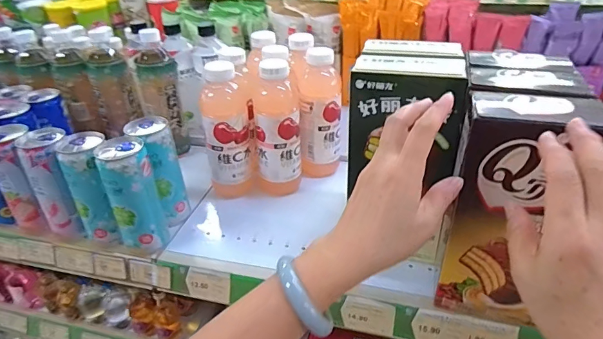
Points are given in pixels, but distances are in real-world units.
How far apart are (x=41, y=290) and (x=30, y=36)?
44.1cm

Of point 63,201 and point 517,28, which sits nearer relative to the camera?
point 63,201

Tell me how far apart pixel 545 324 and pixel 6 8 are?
1.270 m

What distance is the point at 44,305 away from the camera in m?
0.707

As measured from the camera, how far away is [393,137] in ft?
1.074

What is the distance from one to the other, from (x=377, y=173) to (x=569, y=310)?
150mm

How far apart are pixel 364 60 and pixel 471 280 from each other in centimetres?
24.9

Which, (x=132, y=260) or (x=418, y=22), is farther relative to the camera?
(x=418, y=22)

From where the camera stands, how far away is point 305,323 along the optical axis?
29.9 cm

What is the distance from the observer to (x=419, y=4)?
0.748 m

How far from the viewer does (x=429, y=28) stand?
0.766 metres

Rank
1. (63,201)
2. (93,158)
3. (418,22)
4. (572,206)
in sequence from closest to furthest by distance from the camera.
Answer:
(572,206) → (93,158) → (63,201) → (418,22)

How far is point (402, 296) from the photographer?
45.3 centimetres

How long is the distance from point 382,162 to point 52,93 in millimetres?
566

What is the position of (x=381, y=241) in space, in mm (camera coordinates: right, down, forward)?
(58, 52, 298)

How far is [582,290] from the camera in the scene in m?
0.247

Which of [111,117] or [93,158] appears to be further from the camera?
[111,117]

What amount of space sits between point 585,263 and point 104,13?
1017 millimetres

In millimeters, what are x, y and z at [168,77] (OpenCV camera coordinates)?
(-220, -152, 677)

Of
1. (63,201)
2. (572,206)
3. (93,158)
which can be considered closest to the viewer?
(572,206)

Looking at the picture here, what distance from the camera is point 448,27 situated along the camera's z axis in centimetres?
74.9

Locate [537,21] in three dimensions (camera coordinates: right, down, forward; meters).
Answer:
(0.401, -0.251, 0.695)

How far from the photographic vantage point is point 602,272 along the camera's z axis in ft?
0.799
